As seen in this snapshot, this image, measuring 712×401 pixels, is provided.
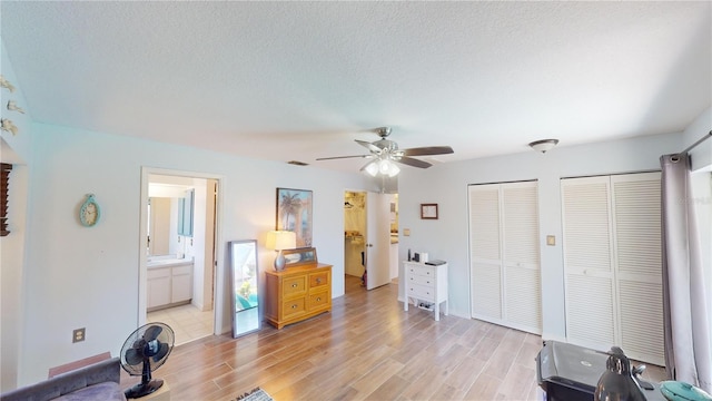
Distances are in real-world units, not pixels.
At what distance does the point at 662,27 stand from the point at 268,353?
3735 millimetres

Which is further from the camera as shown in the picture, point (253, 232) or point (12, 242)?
point (253, 232)

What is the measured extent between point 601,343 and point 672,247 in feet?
4.25

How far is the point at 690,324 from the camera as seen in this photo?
232cm

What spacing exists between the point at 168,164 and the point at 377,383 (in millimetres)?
3131

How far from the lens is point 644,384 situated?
1.07 meters

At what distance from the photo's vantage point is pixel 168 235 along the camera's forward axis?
514 cm

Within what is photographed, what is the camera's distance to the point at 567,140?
9.77 ft

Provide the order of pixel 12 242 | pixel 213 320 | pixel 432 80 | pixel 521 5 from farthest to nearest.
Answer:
pixel 213 320 → pixel 12 242 → pixel 432 80 → pixel 521 5

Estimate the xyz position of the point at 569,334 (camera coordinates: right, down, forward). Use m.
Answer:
(2.47, 1.55, 3.19)

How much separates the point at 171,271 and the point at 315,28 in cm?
450

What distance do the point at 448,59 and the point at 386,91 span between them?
46 cm

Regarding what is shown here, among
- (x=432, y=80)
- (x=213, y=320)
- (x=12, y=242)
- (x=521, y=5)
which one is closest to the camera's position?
(x=521, y=5)

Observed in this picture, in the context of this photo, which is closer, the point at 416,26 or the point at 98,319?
the point at 416,26

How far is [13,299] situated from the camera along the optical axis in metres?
2.11

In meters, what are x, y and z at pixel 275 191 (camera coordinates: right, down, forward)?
(-1.20, -0.14, 4.09)

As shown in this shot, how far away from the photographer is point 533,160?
11.4 ft

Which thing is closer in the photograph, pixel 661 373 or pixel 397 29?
pixel 397 29

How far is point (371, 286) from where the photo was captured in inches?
214

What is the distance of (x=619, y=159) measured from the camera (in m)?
2.95

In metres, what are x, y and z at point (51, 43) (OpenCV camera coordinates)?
(-1.43, -0.74, 1.30)

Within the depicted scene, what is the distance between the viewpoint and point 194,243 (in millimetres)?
4551

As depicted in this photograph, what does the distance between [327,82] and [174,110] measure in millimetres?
1322
